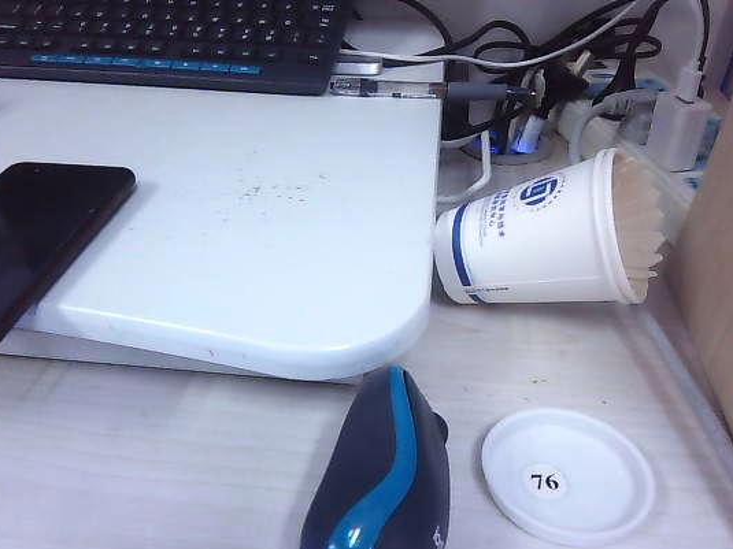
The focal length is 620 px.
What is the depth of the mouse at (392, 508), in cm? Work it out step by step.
Actual size ≈ 4.5 cm
Endpoints: (322, 479), (446, 530)
Size in pixels = sqrt((446 - 322)^2 + (530 - 479)^2) = 134 px
Depth = focal length * actual size / size in pixels = 620 * 4.5 / 134 = 20.8 cm
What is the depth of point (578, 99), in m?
0.485
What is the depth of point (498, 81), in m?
0.477
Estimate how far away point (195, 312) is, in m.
0.260
